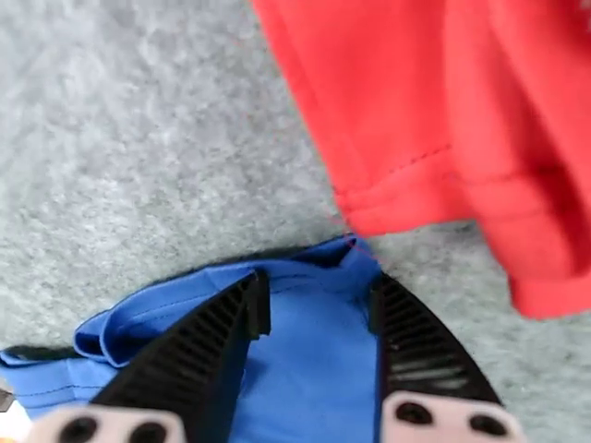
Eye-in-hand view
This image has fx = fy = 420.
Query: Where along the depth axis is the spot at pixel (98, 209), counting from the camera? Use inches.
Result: 4.9 in
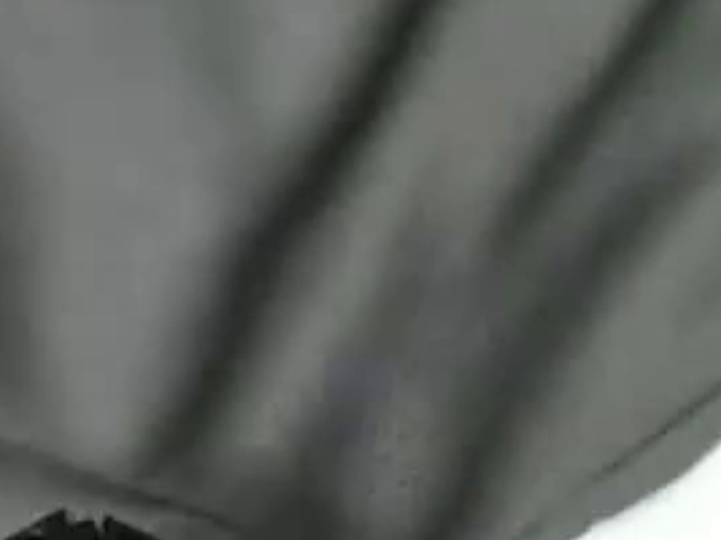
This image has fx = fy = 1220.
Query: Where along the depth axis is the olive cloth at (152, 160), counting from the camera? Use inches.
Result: 5.0 in
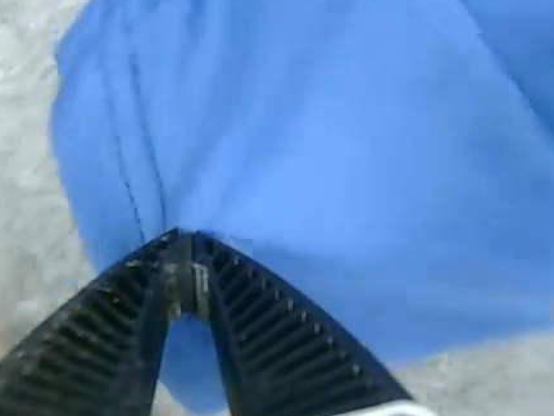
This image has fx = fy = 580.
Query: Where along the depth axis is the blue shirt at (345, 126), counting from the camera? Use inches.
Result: 4.9 in
